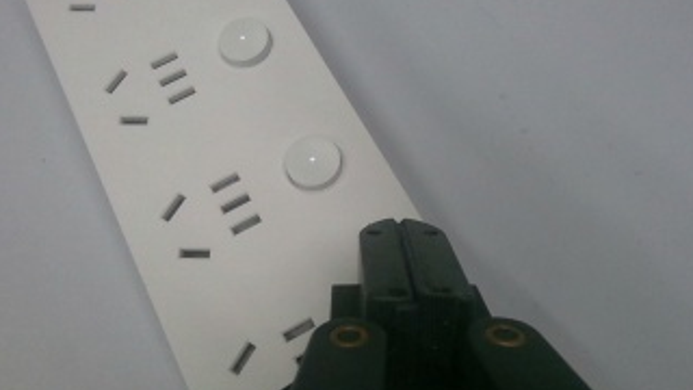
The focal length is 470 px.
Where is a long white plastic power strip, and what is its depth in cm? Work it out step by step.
Location: (180, 154)
Edges: (109, 198), (345, 98)
Span in the image = √((345 − 109)² + (198 − 98)²) = 256 px
Real span ≈ 6.6 cm
Depth = focal length × real span / span in the image = 470 × 6.6 / 256 = 12.1 cm
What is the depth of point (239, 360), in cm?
10.7
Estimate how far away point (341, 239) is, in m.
0.114
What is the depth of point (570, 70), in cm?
16.2
